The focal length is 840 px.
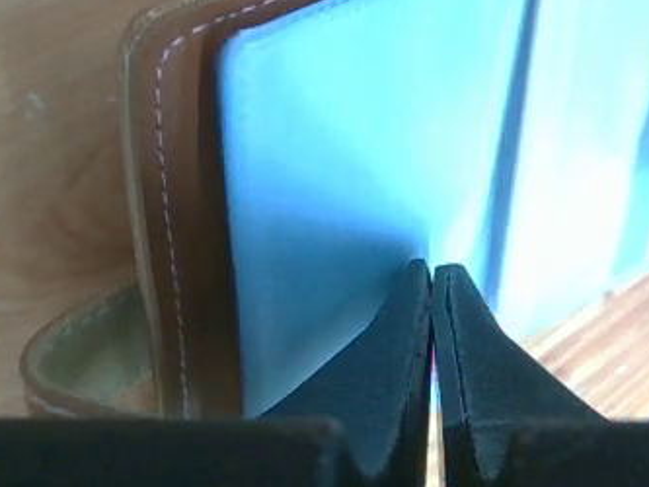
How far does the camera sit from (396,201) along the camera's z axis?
0.139m

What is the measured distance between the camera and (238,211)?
121 mm

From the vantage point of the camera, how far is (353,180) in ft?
0.430

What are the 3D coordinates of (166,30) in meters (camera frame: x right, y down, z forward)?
(-0.019, -0.027, 0.107)

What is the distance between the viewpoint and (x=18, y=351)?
12.9cm

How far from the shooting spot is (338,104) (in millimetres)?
122

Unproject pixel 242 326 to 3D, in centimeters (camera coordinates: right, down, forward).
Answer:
(-1.2, 1.2, 13.2)

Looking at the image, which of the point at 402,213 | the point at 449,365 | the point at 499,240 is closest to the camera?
the point at 449,365

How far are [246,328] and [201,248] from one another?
1.7 cm

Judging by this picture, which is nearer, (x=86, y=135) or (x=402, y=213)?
(x=86, y=135)

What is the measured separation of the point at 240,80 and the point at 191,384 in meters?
0.049

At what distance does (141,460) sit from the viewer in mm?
35

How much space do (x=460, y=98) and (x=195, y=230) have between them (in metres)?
0.049

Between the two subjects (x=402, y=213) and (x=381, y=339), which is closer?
(x=381, y=339)

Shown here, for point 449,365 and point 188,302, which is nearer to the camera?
point 449,365

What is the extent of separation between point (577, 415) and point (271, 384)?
6.9 cm

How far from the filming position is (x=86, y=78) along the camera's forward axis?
0.113 m

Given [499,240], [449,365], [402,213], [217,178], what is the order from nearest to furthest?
[449,365] < [217,178] < [402,213] < [499,240]

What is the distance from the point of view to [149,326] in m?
0.130

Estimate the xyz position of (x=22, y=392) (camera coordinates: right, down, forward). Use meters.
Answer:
(-0.044, 0.021, 0.132)

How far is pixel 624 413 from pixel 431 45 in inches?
6.71

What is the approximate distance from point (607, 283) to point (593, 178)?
37 millimetres

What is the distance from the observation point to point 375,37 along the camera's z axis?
121 millimetres
